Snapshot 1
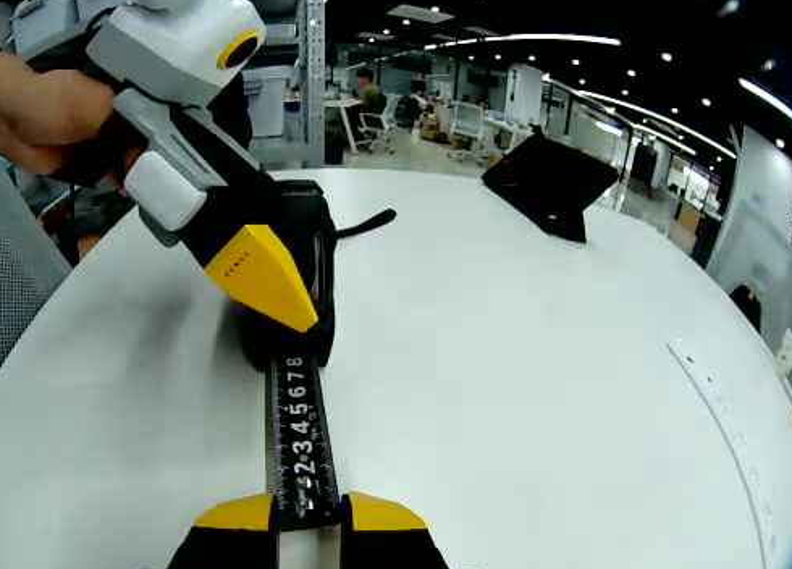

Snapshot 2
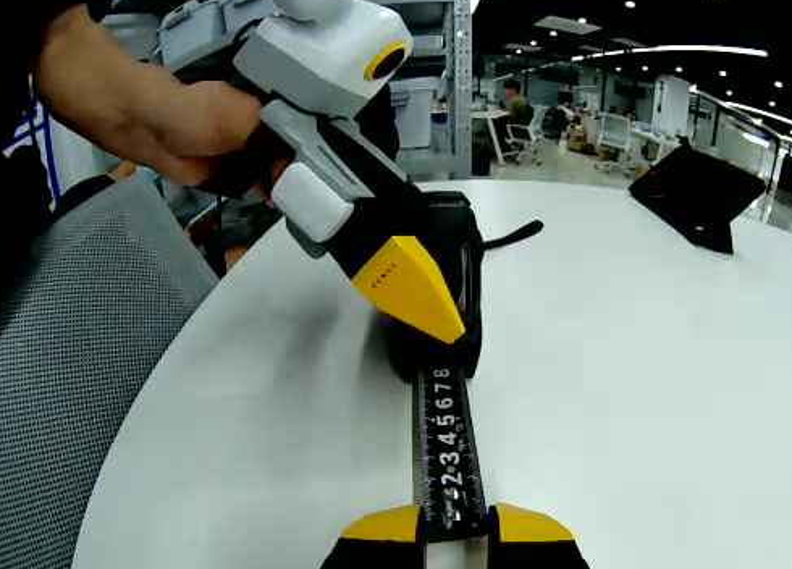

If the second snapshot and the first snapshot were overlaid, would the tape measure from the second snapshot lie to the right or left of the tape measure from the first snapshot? Right.
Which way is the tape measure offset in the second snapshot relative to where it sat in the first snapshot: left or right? Right.
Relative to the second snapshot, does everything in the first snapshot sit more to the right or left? Left.
